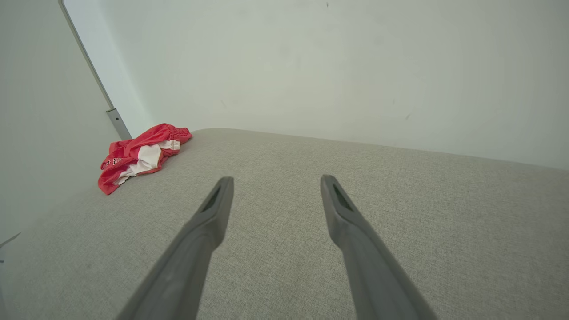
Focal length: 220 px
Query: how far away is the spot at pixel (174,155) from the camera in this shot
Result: 46.0 centimetres.
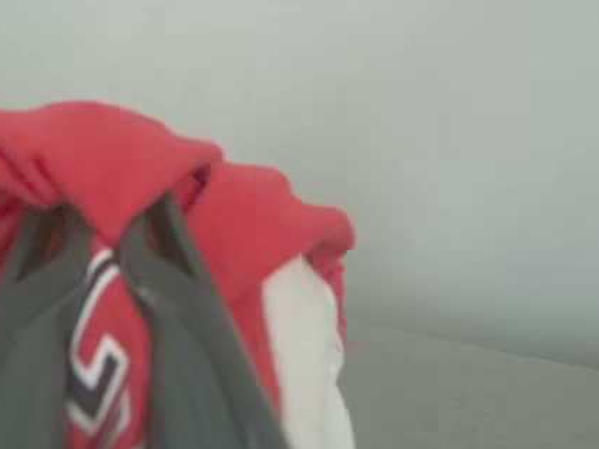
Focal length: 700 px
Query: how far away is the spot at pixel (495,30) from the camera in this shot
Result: 54.5 centimetres.
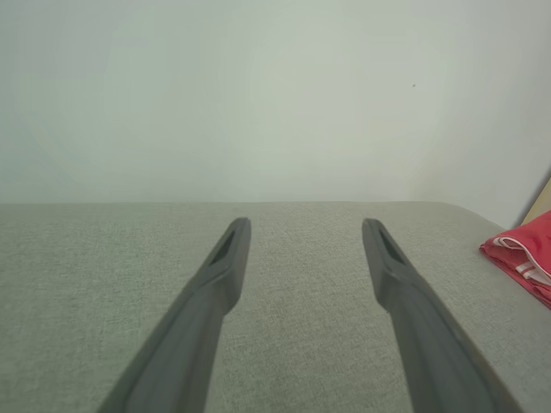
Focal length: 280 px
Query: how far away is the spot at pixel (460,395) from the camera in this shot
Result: 4.9 centimetres.
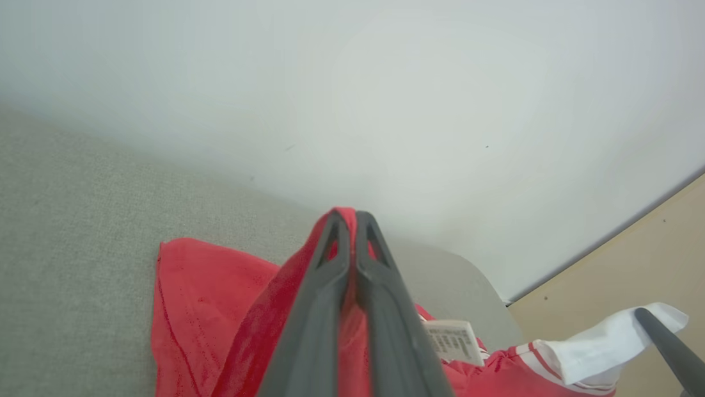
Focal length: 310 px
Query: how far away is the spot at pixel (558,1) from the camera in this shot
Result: 53.3 centimetres.
